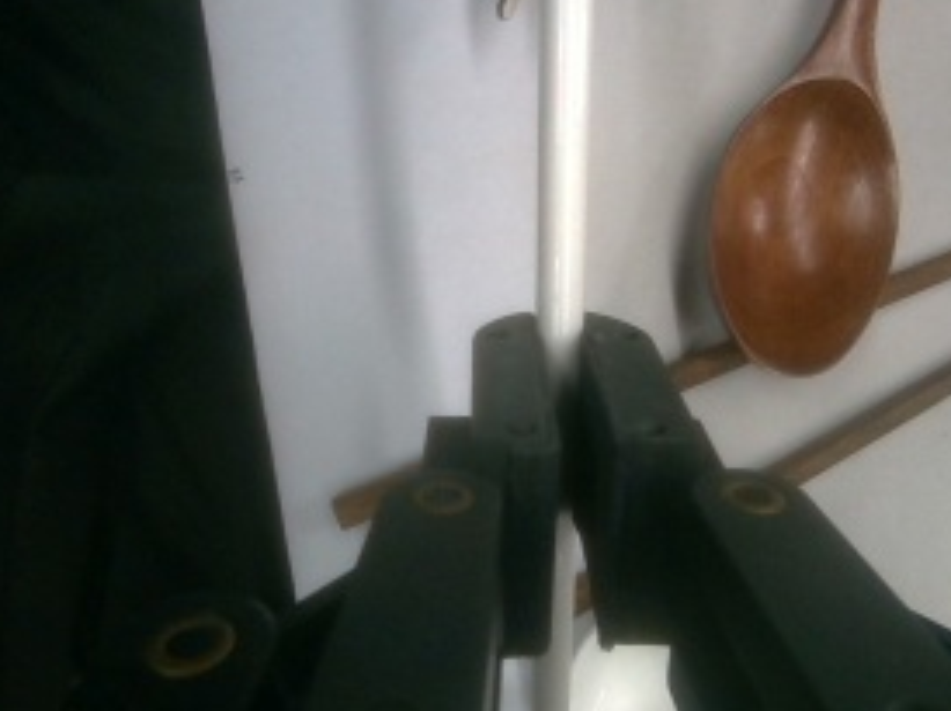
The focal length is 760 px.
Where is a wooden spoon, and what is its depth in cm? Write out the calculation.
Position in the image: (806, 220)
Edge pixels: (730, 140), (890, 140)
Span in the image = 890 - 730 = 160 px
True span ≈ 3.3 cm
Depth = focal length × true span / span in the image = 760 × 3.3 / 160 = 15.7 cm
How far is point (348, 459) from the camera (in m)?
0.160
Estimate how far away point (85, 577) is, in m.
0.189
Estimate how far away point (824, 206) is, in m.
0.150
